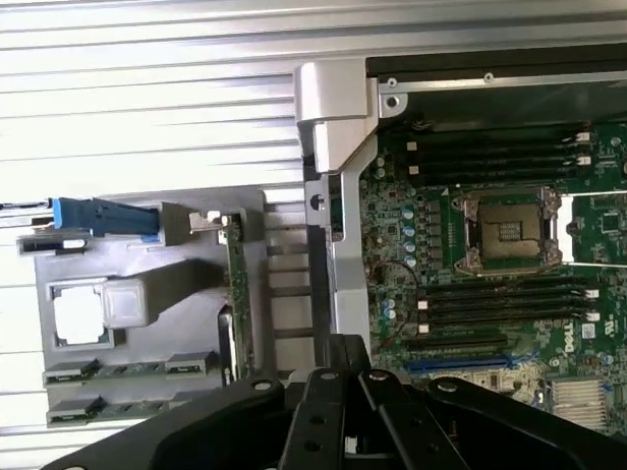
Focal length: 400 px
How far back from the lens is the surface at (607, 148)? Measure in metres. Relative to the camera, the surface at (607, 148) sits at a depth of 0.357 m.
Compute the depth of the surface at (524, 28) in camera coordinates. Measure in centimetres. The surface at (524, 28) appears at a camera distance of 37.1 cm.
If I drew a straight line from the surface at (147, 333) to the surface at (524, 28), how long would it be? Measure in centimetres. The vector from the surface at (147, 333) to the surface at (524, 28) has a length of 45.2 cm.
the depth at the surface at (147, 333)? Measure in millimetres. The z-distance from the camera to the surface at (147, 333) is 370 mm.
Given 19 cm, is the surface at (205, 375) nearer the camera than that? No
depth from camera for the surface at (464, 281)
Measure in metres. The surface at (464, 281) is at a depth of 0.358 m.
